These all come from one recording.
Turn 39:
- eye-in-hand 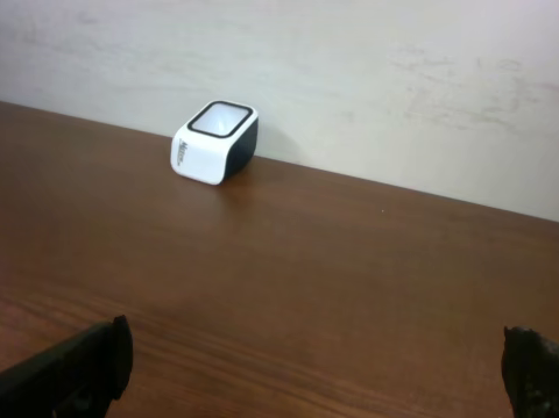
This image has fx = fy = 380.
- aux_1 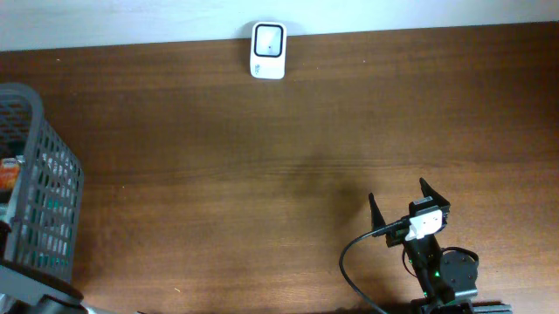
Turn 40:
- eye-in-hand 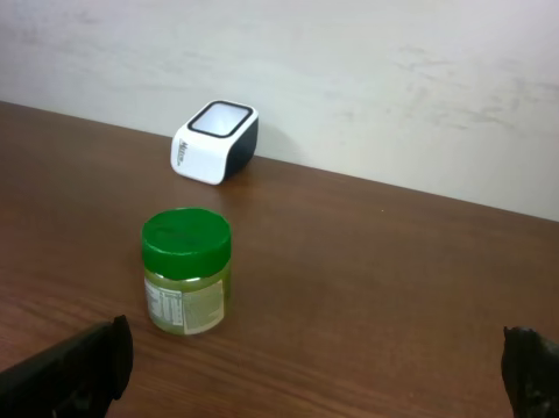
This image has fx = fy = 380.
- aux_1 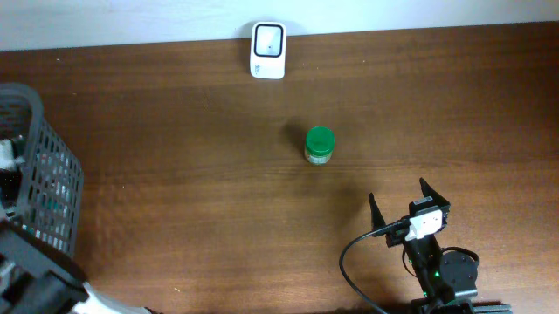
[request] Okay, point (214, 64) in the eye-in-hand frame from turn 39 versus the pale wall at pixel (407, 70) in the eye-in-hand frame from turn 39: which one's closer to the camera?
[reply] pale wall at pixel (407, 70) in the eye-in-hand frame from turn 39
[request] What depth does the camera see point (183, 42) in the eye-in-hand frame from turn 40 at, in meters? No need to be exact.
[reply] 0.61
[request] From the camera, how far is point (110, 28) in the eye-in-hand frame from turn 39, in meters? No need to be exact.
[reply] 0.64
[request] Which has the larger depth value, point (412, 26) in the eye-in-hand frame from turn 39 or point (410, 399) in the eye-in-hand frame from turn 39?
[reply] point (412, 26) in the eye-in-hand frame from turn 39
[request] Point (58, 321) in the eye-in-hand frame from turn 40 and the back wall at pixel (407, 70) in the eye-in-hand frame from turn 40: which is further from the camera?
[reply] back wall at pixel (407, 70) in the eye-in-hand frame from turn 40
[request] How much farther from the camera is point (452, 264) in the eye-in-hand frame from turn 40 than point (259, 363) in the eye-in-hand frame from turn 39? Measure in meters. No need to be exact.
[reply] 0.14
